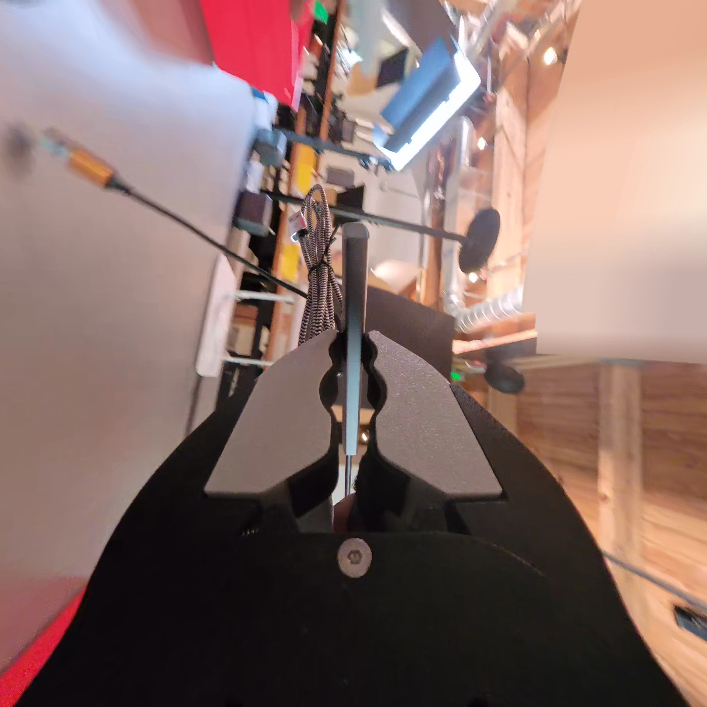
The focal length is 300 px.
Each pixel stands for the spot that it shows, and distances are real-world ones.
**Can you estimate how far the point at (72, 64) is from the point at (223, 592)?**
About 288 millimeters

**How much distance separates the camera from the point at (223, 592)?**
About 46 millimeters

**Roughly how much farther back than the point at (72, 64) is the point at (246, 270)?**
About 2084 millimeters

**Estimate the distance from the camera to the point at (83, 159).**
About 180 millimeters

